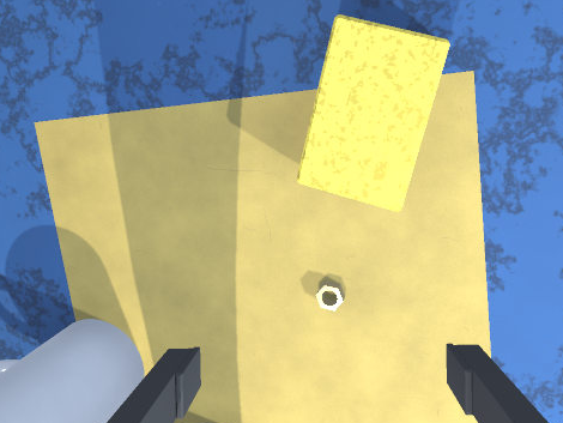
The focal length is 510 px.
Estimate how far from the lens the nut at (328, 302) is. Roughly is fine.

345 millimeters

How far does the sponge at (371, 110) lie from the point of view of this shot? Roughly is fine.

274 millimeters

Need to know the nearer one: pixel (300, 386) or pixel (304, 102).

pixel (304, 102)

What's the depth to pixel (346, 228)? Roughly is fine.

332 millimeters

Which object, pixel (71, 143) or the mug at (26, 404), has more distance to the camera?

pixel (71, 143)

Could you estimate how far pixel (90, 386) is from the camera? Roughly is fine.

353 millimeters

